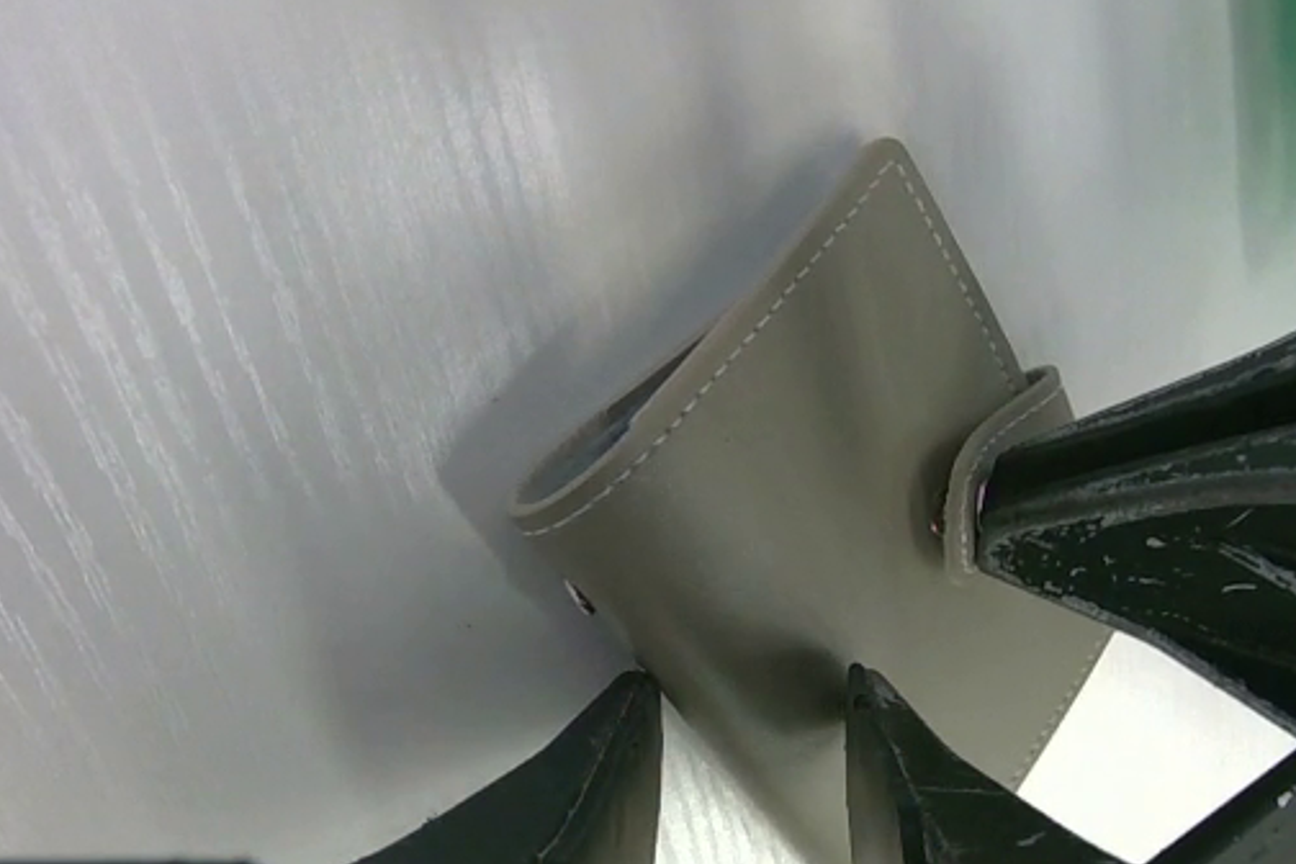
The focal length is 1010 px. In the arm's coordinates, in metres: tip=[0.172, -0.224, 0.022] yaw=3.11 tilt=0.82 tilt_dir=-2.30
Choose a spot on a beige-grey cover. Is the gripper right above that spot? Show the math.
Beige-grey cover: at (747, 513)
Spot straight below the gripper: (752, 696)
Error right in the image: about -0.003 m
Error up in the image: about 0.029 m
Image right, in the arm's axes = (cos(yaw), sin(yaw)) = (cos(3.11), sin(3.11)) = (-1.000, 0.032)
Image up, in the arm's axes = (-sin(yaw), cos(yaw)) = (-0.032, -1.000)
Move = error right * image right + error up * image up = -0.003 * (-1.000, 0.032) + 0.029 * (-0.032, -1.000) = (0.002, -0.029) m
Goal = tip + move = (0.172, -0.224) + (0.002, -0.029) = (0.174, -0.253) m
Distance to move = sqrt(0.002^2 + (-0.029)^2) = 0.029 m
Lined up (within 0.02 m)? 0.029 >= 0.02, so no
